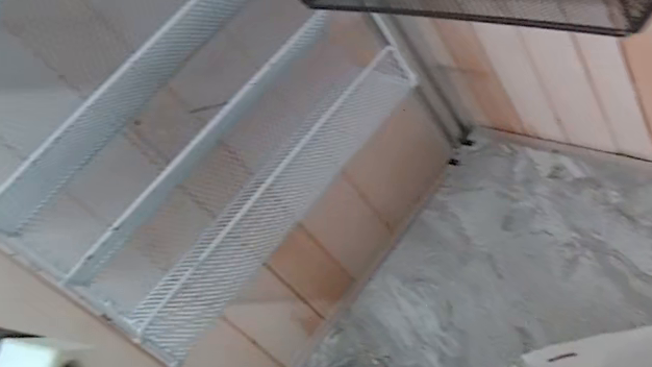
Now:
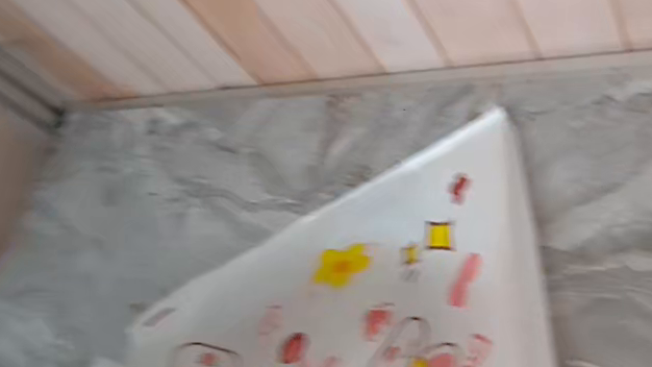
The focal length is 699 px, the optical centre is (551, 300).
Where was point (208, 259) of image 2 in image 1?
[593, 311]
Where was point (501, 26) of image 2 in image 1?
out of view
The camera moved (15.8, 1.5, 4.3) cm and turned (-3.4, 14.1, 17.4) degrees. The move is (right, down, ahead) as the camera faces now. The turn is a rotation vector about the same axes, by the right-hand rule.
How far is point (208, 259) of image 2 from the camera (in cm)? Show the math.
Match in image 1: (593, 311)
Lens distortion: small
With the camera's turn undone = (593, 311) rotated by (3.4, -14.1, -17.4) degrees = (417, 283)
Parallax in x = 417 - 208 = 209 px
Pixels from centre = 417 - 551 = -134 px
Depth = (focal length * move right - pixels from centre * move ahead) / parallax = (699 * 15.8 - (-134) * 4.3) / 209 = (11044.2 - (-576.2)) / 209 = 11620.4 / 209 = 55.6 cm
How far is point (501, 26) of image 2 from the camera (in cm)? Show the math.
Match in image 1: out of view, so can't triangulate
Depth ~ 50.9 cm
